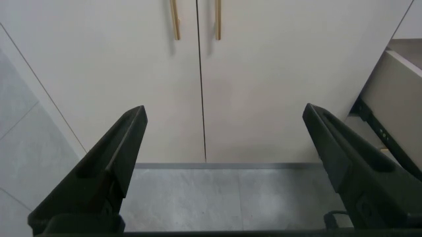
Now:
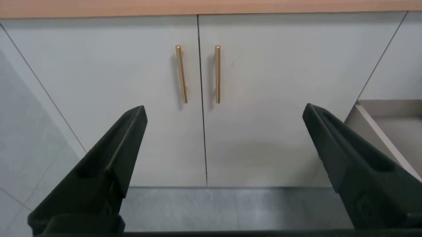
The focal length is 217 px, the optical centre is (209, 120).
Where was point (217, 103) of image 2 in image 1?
[218, 40]
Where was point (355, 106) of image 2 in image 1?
[384, 51]
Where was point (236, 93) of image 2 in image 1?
[240, 29]
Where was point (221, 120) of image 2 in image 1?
[222, 71]
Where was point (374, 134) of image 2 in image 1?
[411, 81]
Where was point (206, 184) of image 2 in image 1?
[204, 160]
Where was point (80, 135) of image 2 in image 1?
[55, 93]
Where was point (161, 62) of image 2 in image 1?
out of view
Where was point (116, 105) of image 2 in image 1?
[94, 48]
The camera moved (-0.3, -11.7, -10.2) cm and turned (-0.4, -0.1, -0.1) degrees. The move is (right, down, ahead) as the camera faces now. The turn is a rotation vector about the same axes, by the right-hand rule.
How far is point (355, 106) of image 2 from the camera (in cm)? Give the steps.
Same point in image 1: (384, 51)
Lens distortion: small
Without the rotation = (384, 51) rotated by (0.4, 0.1, 0.1) degrees = (385, 50)
Parallax in y = 50 - 106 = -56 px
Pixels from centre = 50 - 120 = -70 px
Depth = (focal length · move down - pixels from centre · move ahead) / parallax = (217 · (-11.7) - (-70) · (-10.2)) / (-56) = (-2538.9 - 714) / (-56) = -3252.9 / (-56) = 58.1 cm
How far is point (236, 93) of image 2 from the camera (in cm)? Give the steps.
Same point in image 1: (240, 29)
Lens distortion: small
Without the rotation = (240, 29) rotated by (0.4, 0.1, 0.1) degrees = (241, 27)
Parallax in y = 27 - 93 = -66 px
Pixels from centre = 27 - 120 = -93 px
Depth = (focal length · move down - pixels from centre · move ahead) / parallax = (217 · (-11.7) - (-93) · (-10.2)) / (-66) = (-2538.9 - 948.6) / (-66) = -3487.5 / (-66) = 52.8 cm
